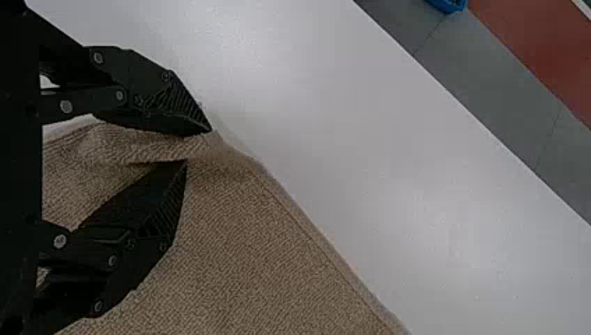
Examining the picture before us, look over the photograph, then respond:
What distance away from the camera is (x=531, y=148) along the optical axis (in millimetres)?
1402

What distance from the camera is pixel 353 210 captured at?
8.11 inches

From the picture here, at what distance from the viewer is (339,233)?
200 mm

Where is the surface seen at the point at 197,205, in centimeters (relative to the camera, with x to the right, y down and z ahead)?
(-6.1, 2.4, 18.6)

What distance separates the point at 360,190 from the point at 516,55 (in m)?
1.791

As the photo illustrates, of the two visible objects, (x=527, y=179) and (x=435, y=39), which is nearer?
(x=527, y=179)

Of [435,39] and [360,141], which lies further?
[435,39]

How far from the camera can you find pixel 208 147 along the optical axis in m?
0.187

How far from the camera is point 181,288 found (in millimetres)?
171

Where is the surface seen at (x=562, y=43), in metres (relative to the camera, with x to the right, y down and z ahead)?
(1.473, -0.675, 1.653)

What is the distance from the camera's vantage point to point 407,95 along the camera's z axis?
240 mm

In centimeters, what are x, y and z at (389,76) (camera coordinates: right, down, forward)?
(7.4, -7.1, 23.9)

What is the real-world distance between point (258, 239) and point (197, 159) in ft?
0.205

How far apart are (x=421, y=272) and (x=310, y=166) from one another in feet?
0.356

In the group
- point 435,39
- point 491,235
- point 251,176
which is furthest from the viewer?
point 435,39

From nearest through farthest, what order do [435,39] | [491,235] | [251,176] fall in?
[251,176] < [491,235] < [435,39]

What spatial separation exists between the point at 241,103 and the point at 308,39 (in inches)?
2.88

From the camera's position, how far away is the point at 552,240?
25.3 centimetres

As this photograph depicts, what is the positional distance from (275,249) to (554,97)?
6.352 feet

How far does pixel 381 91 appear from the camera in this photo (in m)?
0.233

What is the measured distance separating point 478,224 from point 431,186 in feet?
0.164

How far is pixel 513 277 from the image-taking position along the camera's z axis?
23.2 centimetres

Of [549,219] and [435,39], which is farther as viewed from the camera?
[435,39]
